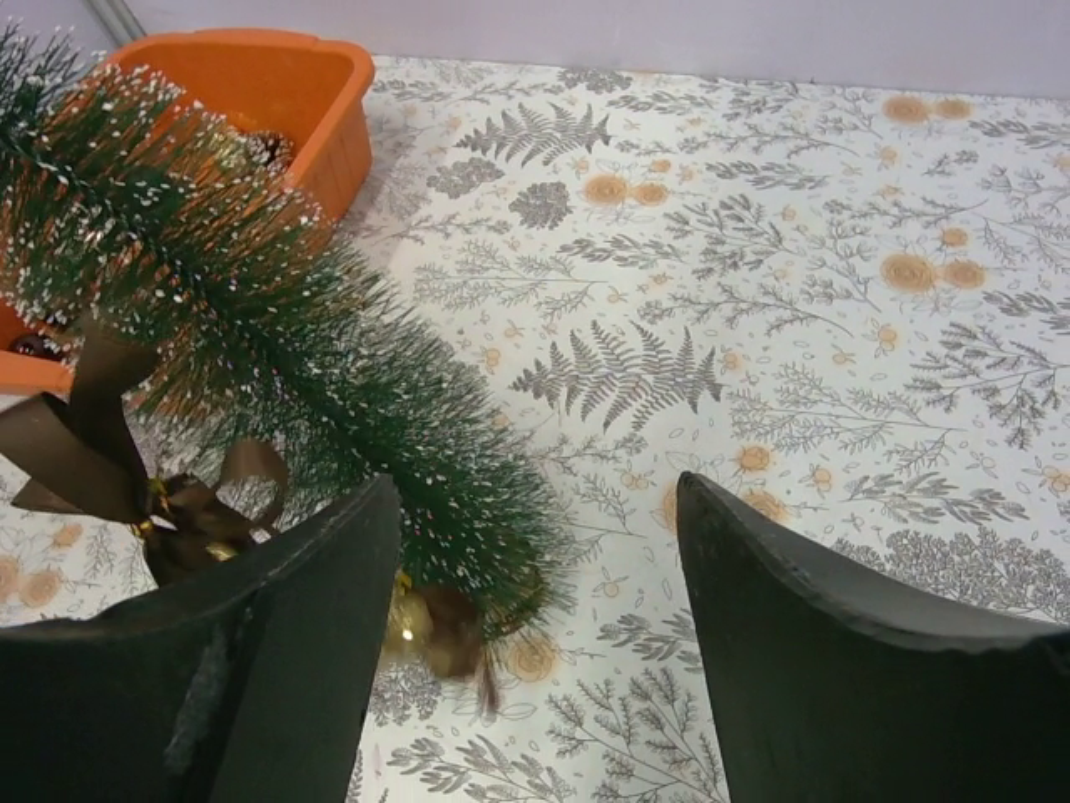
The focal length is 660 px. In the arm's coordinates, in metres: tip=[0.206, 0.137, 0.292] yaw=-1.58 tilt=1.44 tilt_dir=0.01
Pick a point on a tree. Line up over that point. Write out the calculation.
Tree: at (142, 218)
Going straight down, the gripper lands at: (615, 696)
Gap right in the image ≈ -0.106 m
Gap up in the image ≈ 0.080 m
Image right, in the arm's axes = (cos(yaw), sin(yaw)) = (cos(-1.58), sin(-1.58)) = (-0.009, -1.000)
Image up, in the arm's axes = (-sin(yaw), cos(yaw)) = (1.000, -0.009)
Move = gap right × image right + gap up × image up = -0.106 × (-0.009, -1.000) + 0.080 × (1.000, -0.009) = (0.081, 0.105) m
Target = tip + move = (0.206, 0.137) + (0.081, 0.105) = (0.287, 0.242) m
Length of the move = √(0.081² + 0.105²) = 0.133 m
Lined up before the move (within 0.02 m)? 0.133 ≥ 0.02, so no
